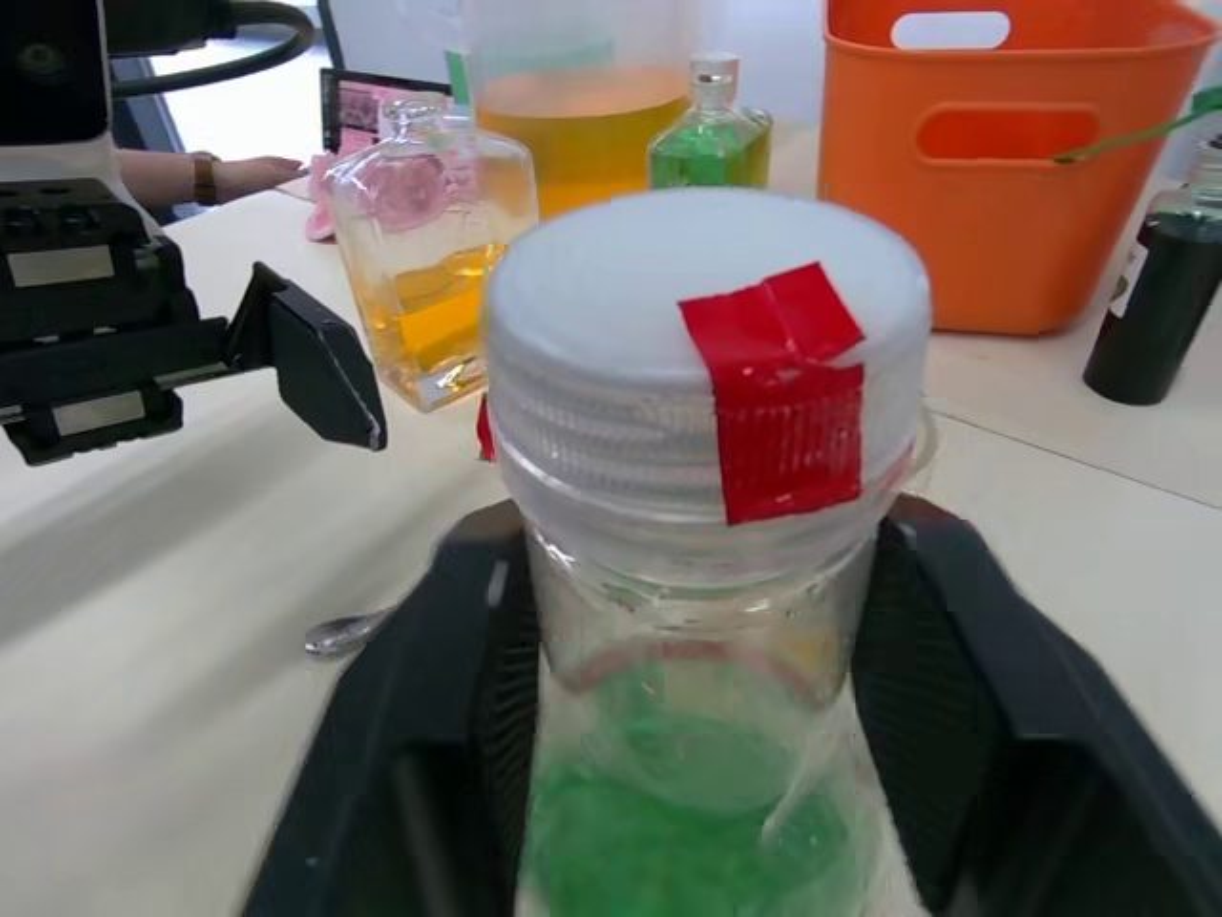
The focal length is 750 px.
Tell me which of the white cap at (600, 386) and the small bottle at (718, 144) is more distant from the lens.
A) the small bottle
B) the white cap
A)

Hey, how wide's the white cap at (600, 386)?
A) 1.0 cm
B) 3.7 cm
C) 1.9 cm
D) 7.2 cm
B)

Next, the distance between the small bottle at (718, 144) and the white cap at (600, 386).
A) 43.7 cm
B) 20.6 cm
A)

